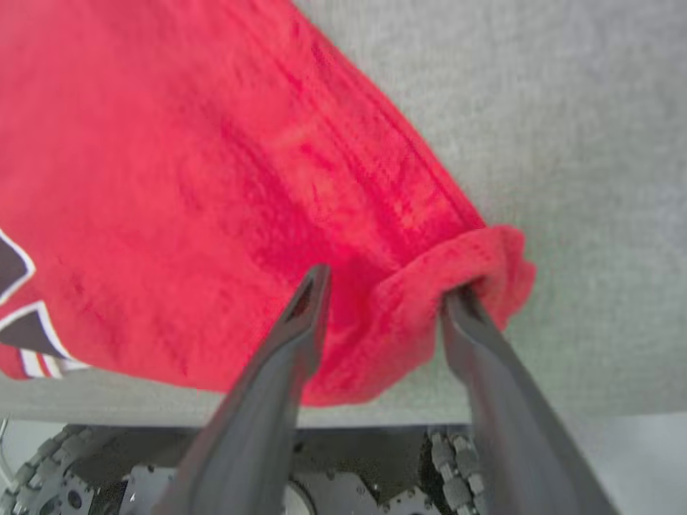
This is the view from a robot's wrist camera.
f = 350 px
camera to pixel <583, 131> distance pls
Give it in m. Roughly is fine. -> 0.10 metres.
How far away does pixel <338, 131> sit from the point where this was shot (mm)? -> 121 millimetres.
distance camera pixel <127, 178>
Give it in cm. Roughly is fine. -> 17 centimetres.
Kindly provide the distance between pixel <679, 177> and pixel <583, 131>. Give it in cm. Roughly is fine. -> 3 centimetres.
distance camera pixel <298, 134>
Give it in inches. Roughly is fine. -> 5 inches.
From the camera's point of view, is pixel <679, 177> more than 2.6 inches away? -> Yes.
